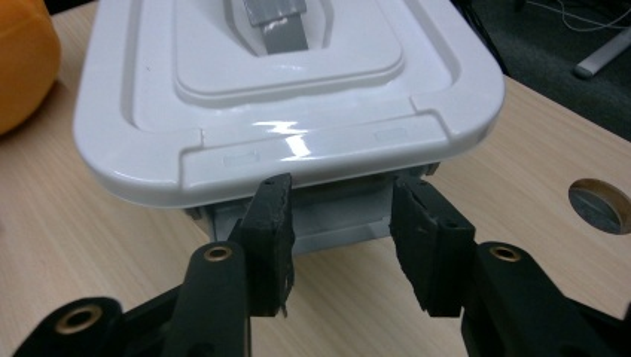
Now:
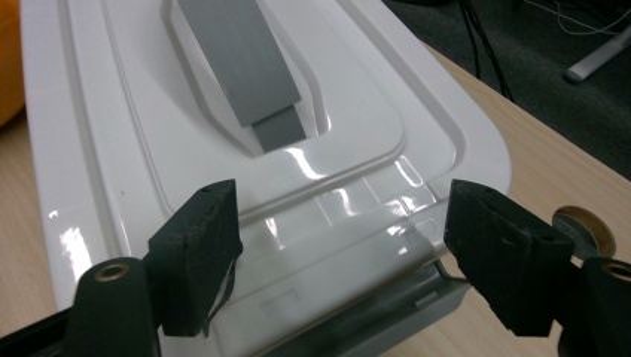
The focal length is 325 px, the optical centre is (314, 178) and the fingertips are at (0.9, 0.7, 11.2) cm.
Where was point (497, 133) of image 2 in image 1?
[497, 68]
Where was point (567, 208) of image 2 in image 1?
[586, 182]
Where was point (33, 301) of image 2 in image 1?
[47, 287]
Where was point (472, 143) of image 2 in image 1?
[467, 73]
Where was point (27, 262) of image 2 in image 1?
[40, 250]
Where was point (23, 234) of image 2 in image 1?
[37, 224]
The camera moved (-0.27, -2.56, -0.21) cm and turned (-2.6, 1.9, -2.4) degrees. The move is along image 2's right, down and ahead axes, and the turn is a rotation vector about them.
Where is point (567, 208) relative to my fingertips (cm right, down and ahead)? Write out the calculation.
Same point in image 1: (586, 182)
Lens distortion: small
With the camera's turn undone = (586, 182) rotated by (2.6, -1.9, 2.4) degrees = (568, 178)
Shift in y = 178 - 208 = -30 px
Pixels from centre = 178 - 178 = 0 px
Depth = (focal length * move down - pixels from centre * move ahead) / shift = (325 * (-2.56) - 0 * (-0.21)) / (-30) = (-832 - 0) / (-30) = -832 / (-30) = 27.7 cm
Right of the camera ≈ 21.8 cm
Down from the camera ≈ 2.7 cm
Offset = (right, down, depth) - fingertips = (21.8, 2.7, 27.7) - (0.9, 0.7, 11.2) = (20.9, 2.0, 16.5) cm
Would the fingertips close on that exact spot? no
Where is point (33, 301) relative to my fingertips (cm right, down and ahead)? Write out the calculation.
Same point in image 1: (47, 287)
Lens distortion: small
With the camera's turn undone = (47, 287) rotated by (2.6, -1.9, 2.4) degrees = (28, 262)
Shift in y = 262 - 301 = -39 px
Pixels from centre = 262 - 178 = 84 px
Depth = (focal length * move down - pixels from centre * move ahead) / shift = (325 * (-2.56) - 84 * (-0.21)) / (-39) = (-832 - (-17.64)) / (-39) = -814.36 / (-39) = 20.9 cm
Right of the camera ≈ -18.3 cm
Down from the camera ≈ 8.0 cm
Offset = (right, down, depth) - fingertips = (-18.3, 8.0, 20.9) - (0.9, 0.7, 11.2) = (-19.2, 7.3, 9.7) cm
Would the fingertips close on that exact spot? no
